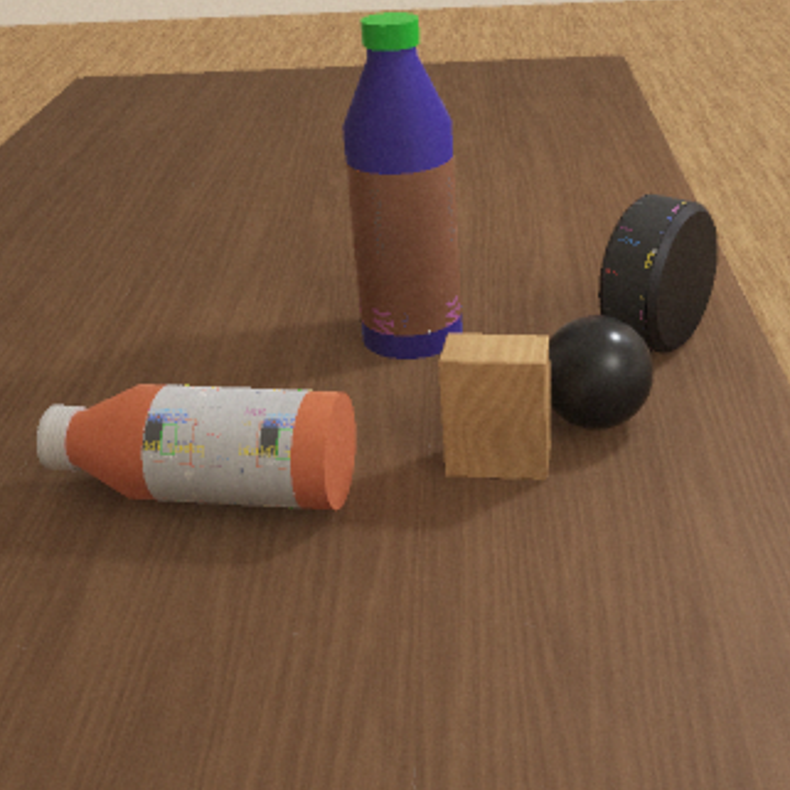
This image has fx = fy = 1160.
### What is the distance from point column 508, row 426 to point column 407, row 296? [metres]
Approximately 0.13 m

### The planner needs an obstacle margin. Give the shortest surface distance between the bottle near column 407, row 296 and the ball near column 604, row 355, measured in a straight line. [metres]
Approximately 0.08 m

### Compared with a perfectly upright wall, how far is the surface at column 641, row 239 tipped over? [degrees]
Approximately 48 deg

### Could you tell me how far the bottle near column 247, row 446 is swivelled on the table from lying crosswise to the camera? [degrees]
Approximately 12 deg

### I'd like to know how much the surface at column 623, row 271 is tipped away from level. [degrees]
Approximately 68 deg

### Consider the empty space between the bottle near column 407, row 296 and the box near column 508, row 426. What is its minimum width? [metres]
Approximately 0.09 m

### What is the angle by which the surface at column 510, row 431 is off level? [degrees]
Approximately 90 deg

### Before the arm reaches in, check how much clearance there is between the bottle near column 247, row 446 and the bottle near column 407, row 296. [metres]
Approximately 0.11 m

